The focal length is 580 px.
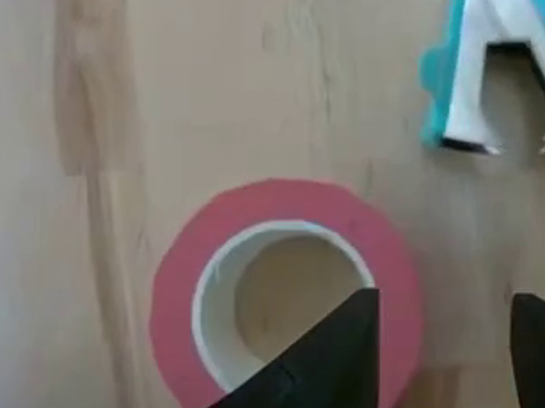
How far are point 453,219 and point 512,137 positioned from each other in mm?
26

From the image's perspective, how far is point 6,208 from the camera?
17.4cm

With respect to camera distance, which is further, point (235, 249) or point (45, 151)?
point (45, 151)

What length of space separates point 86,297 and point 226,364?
0.049 metres

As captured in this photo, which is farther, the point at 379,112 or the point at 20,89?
the point at 20,89

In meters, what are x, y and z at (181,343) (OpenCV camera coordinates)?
(-0.019, 0.031, 0.134)

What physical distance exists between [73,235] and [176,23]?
64mm

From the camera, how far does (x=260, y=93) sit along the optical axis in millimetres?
159

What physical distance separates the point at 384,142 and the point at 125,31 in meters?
0.078

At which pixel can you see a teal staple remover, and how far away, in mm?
[494, 2], 133 mm

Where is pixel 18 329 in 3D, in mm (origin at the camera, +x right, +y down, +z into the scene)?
(-66, 34, 169)

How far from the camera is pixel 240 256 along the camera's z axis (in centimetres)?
14.1

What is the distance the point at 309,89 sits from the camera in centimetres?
15.6

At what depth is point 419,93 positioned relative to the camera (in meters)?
0.149

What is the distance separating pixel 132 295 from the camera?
162mm

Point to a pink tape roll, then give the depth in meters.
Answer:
[286,304], 0.151 meters

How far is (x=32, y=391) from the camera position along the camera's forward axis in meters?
0.166

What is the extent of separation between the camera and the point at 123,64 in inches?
6.69
